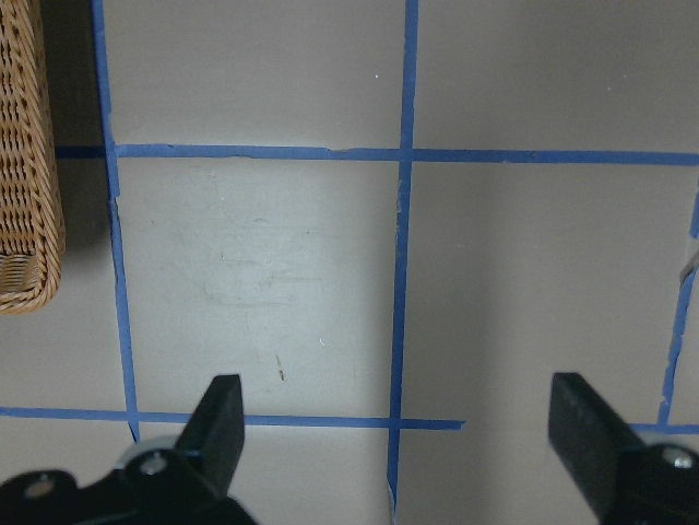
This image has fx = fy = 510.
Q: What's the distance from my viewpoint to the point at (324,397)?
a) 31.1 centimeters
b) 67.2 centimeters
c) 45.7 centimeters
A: c) 45.7 centimeters
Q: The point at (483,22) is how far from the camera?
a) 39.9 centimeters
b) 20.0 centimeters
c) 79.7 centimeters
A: a) 39.9 centimeters
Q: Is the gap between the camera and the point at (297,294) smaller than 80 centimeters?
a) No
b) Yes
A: b) Yes
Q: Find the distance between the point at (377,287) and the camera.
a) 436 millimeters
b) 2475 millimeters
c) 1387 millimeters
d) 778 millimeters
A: a) 436 millimeters
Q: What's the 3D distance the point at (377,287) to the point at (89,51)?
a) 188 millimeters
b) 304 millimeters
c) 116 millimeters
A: b) 304 millimeters
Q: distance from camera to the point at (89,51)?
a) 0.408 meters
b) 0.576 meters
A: a) 0.408 meters
